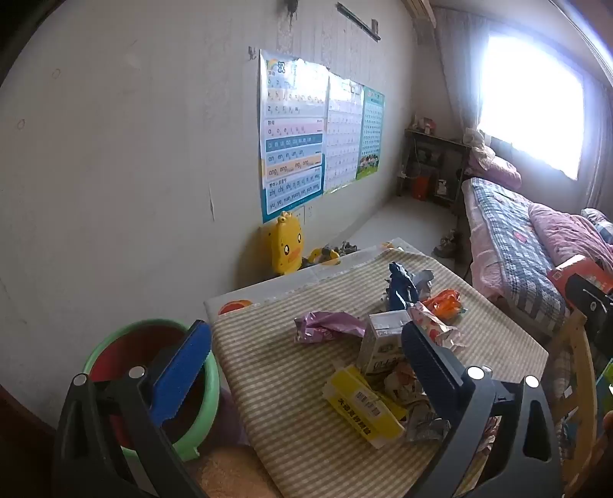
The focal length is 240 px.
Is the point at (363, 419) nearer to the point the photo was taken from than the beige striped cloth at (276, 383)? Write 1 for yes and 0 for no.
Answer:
1
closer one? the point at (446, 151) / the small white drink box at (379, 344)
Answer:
the small white drink box at (379, 344)
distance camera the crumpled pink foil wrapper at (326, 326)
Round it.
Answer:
36 cm
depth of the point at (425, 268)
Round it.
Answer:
52 cm
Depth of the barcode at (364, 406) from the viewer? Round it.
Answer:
24 cm
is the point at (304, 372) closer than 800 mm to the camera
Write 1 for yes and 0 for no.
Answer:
1
